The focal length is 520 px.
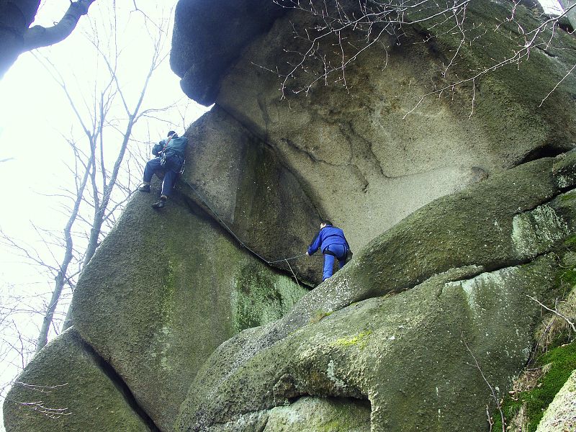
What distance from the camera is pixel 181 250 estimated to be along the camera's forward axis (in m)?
6.79

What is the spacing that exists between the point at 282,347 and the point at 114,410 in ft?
7.83

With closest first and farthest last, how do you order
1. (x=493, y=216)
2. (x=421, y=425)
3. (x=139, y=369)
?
(x=421, y=425), (x=493, y=216), (x=139, y=369)

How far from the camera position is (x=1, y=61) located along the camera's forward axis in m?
3.44

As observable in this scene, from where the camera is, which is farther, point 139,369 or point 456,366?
point 139,369

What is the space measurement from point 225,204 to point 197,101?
5.74 ft

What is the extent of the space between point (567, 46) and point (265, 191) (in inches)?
172

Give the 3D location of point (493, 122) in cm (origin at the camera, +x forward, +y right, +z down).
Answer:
(578, 227, -103)

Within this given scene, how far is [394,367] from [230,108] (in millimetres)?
5343

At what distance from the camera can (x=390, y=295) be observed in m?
4.23

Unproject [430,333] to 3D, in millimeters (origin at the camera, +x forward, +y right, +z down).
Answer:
(3426, 935, 770)

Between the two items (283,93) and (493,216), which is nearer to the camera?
(493,216)

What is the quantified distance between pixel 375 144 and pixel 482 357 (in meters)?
3.87

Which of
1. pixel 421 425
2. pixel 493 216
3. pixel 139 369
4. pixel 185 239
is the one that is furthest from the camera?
pixel 185 239

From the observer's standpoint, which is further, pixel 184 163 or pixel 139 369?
pixel 184 163

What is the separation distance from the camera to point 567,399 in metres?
2.74

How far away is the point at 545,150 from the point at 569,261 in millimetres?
1906

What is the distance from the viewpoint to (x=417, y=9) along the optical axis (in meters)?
6.16

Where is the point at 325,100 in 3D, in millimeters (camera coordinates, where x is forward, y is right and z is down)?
(7121, 504, -1571)

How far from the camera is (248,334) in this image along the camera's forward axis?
541 cm

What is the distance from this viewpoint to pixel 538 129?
17.9ft

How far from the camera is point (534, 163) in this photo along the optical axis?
4.87 meters

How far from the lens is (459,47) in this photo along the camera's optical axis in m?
5.63
